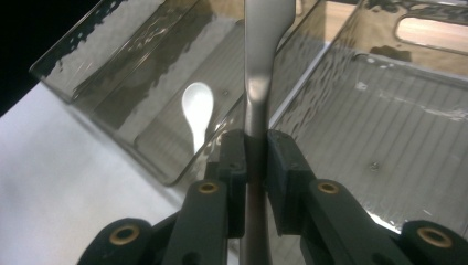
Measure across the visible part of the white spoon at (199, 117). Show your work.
Real size ≈ 3.3 cm
Edges: (185, 117), (210, 117)
Size in the image = 210 - 185 = 25 px
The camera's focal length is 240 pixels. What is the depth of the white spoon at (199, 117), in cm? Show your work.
Depth = focal length × real size / size in the image = 240 × 3.3 / 25 = 31.7 cm
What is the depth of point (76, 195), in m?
0.323
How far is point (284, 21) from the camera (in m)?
0.084
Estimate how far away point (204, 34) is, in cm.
38.9
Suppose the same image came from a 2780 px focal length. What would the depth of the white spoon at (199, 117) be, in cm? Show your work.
Depth = focal length × real size / size in the image = 2780 × 3.3 / 25 = 367.0 cm
